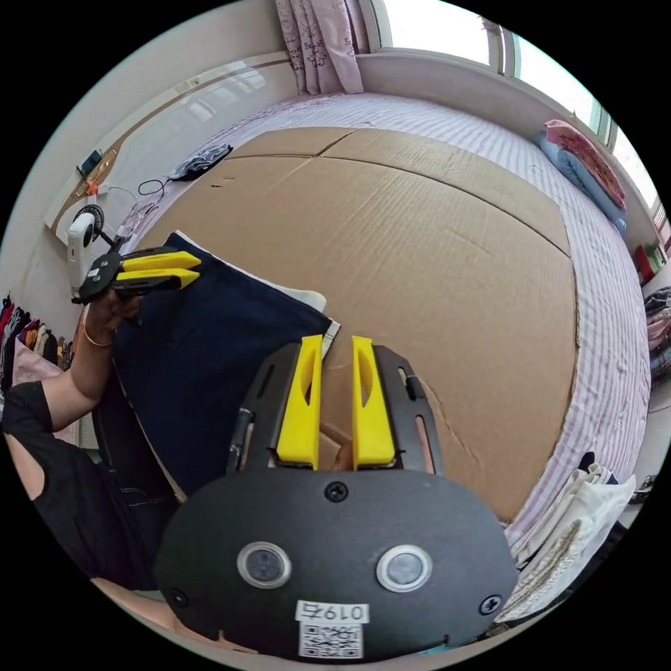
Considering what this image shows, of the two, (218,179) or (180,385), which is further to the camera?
(218,179)

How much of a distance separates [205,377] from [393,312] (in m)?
0.343

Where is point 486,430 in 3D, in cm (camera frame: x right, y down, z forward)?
(23.5, 13.9, 22.8)

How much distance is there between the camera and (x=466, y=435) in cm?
23.3

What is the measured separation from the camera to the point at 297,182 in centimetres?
46.5

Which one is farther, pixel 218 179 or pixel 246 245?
pixel 218 179

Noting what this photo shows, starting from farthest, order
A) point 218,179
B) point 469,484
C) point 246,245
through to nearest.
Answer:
point 218,179
point 246,245
point 469,484

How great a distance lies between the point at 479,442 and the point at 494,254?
14.21 inches

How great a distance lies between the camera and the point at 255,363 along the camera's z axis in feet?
0.949

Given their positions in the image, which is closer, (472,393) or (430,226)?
(472,393)

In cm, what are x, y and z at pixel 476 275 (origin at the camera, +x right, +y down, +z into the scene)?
(26.8, -11.8, 30.1)

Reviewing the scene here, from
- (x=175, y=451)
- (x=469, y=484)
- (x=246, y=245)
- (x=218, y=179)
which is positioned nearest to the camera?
(x=469, y=484)

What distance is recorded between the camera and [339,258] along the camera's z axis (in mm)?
353

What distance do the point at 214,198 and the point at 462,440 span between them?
3.180 ft

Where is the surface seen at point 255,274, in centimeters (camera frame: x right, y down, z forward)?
(-15.9, -13.3, 37.4)

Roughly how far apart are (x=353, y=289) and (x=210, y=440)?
1.175 ft

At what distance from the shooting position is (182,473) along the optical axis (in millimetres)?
263

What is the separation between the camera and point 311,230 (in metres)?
0.388

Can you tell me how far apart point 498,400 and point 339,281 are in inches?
13.19

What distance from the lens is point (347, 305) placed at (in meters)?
0.321

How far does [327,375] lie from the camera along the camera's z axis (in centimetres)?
29.1

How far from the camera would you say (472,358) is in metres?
0.264

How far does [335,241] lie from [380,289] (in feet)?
0.466
